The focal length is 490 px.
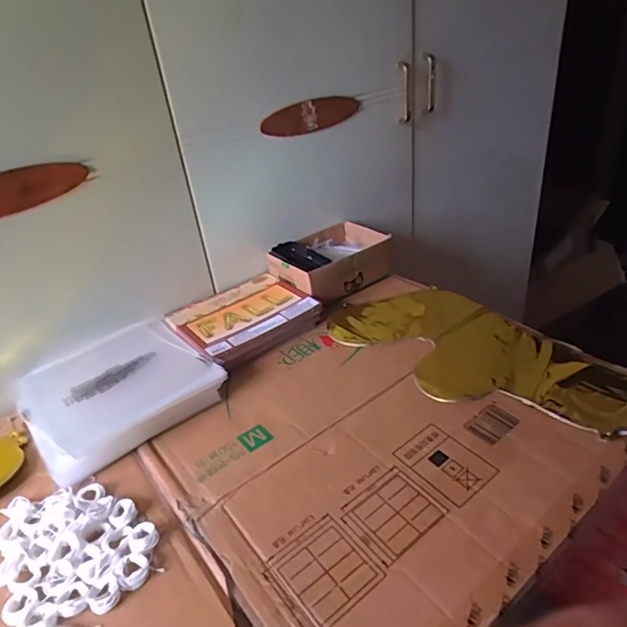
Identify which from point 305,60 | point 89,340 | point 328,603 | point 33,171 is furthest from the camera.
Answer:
point 305,60

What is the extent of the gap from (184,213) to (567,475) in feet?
2.04

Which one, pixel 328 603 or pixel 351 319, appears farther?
pixel 351 319

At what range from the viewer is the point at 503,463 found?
52.4 centimetres

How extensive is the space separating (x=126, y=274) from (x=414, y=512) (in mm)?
519

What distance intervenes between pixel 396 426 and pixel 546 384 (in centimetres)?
20.5

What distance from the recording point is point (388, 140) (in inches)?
37.77

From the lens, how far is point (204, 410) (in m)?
0.63

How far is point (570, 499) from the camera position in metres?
0.48

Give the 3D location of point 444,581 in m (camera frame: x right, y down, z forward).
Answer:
(0.113, 0.231, 0.425)

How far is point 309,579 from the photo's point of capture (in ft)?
1.43

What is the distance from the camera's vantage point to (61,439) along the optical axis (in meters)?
0.58

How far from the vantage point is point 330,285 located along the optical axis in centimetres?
83.4

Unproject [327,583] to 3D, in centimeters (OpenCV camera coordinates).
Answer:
(1.2, 23.5, 43.0)

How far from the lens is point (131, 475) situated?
55.8 centimetres

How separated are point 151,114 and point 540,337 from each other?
0.64 metres

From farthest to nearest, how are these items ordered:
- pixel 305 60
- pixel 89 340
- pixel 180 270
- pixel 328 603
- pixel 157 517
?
pixel 305 60 > pixel 180 270 > pixel 89 340 > pixel 157 517 > pixel 328 603

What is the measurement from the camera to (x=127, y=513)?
506 millimetres

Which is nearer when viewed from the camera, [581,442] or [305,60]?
[581,442]

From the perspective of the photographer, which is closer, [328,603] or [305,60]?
[328,603]

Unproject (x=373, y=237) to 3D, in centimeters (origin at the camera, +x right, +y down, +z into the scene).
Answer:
(11.1, -14.0, 91.0)

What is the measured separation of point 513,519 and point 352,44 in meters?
0.99

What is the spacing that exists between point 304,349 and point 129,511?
1.053ft
